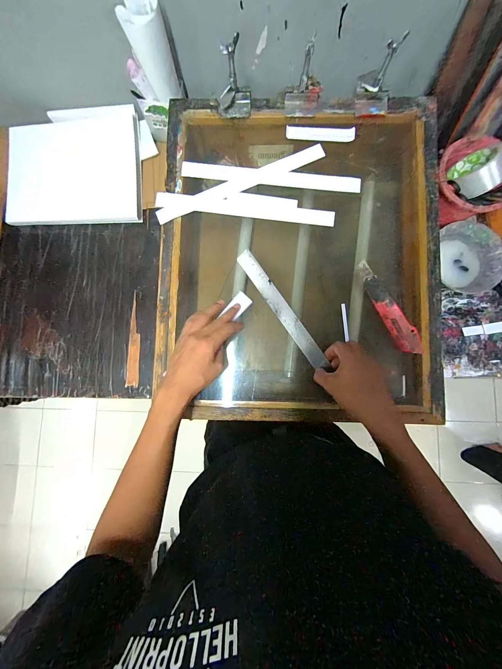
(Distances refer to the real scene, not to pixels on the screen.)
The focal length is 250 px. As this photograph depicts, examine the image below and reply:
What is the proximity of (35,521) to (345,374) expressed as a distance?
6.177ft

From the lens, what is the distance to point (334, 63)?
1.617 ft

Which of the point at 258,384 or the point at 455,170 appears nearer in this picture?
the point at 258,384

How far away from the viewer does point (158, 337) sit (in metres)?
0.446

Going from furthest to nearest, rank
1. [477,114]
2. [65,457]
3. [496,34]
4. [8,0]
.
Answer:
[65,457]
[8,0]
[477,114]
[496,34]

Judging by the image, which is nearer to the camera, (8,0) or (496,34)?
(496,34)

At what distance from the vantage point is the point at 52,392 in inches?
23.34

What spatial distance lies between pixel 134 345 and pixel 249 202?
412 millimetres

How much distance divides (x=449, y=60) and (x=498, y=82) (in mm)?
121

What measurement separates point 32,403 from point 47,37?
1482 mm

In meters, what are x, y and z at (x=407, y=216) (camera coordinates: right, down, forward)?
(0.305, -0.231, 0.488)

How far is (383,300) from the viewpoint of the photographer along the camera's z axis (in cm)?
42.0

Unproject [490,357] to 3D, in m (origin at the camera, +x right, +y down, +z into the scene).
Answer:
(0.539, 0.053, 0.562)

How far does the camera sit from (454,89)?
461 millimetres

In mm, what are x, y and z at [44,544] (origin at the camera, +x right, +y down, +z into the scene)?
(-1135, 1152, 1369)

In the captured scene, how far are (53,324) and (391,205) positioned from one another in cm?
84.5

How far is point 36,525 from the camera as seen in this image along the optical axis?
52.74 inches

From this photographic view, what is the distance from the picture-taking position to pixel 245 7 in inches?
17.14

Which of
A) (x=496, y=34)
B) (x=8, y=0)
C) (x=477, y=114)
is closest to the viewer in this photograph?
(x=496, y=34)

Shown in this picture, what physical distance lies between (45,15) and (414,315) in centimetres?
118.1

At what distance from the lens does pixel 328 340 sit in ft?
1.840

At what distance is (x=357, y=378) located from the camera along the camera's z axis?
0.338 metres

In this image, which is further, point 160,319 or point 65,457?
point 65,457
